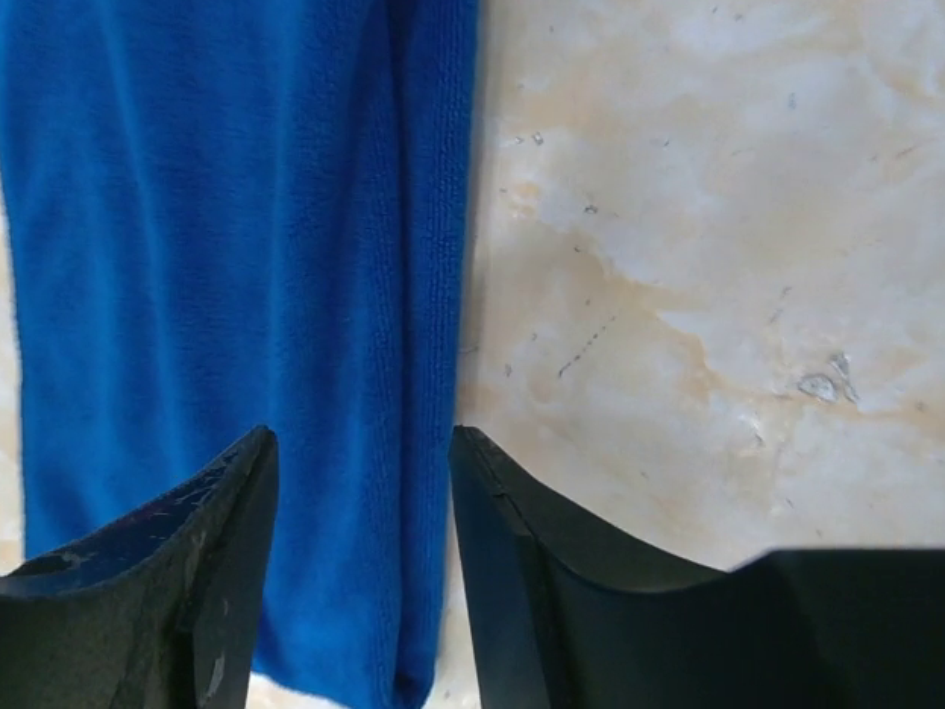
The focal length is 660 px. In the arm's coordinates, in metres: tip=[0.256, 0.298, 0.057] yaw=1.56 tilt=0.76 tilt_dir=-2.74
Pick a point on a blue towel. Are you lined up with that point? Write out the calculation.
Blue towel: pixel (234, 113)
Going straight down, the gripper lands at: (407, 406)
Error right in the picture ≈ -0.050 m
Error up in the picture ≈ 0.076 m
Picture right, in the arm's axes = (cos(yaw), sin(yaw)) = (cos(1.56), sin(1.56)) = (0.011, 1.000)
Picture up, in the arm's axes = (-sin(yaw), cos(yaw)) = (-1.000, 0.011)
Move = error right · picture right + error up · picture up = -0.050 · (0.011, 1.000) + 0.076 · (-1.000, 0.011) = (-0.077, -0.049) m
Goal = tip + move = (0.256, 0.298) + (-0.077, -0.049) = (0.179, 0.249) m
Distance to move = √((-0.077)² + (-0.049)²) = 0.091 m
Lined up (within 0.02 m)? 0.091 ≥ 0.02, so no
